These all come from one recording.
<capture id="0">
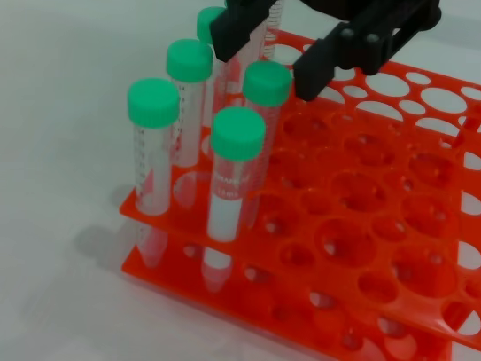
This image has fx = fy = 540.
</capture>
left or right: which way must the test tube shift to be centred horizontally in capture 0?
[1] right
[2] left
1
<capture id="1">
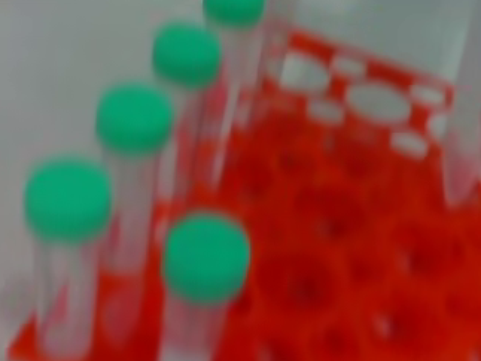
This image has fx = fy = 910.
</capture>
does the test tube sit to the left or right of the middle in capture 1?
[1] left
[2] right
1
